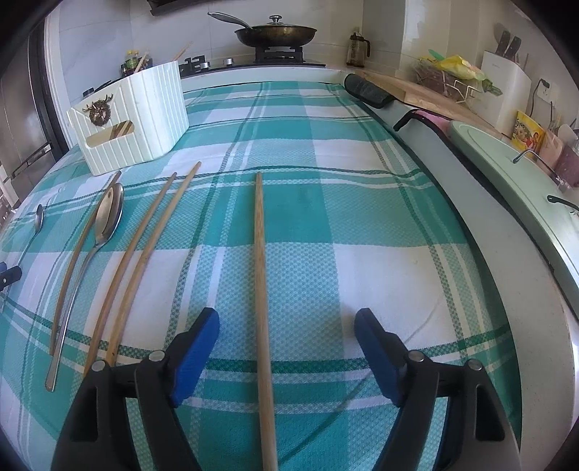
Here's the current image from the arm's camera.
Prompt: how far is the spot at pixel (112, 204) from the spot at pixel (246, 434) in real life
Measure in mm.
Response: 206 mm

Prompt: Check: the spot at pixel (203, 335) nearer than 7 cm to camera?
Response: No

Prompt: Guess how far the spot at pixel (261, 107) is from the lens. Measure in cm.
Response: 34.8 cm

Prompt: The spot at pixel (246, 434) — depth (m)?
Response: 0.078 m

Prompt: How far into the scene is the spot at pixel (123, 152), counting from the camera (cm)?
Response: 21.7 cm

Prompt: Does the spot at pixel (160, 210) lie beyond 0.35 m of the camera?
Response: No

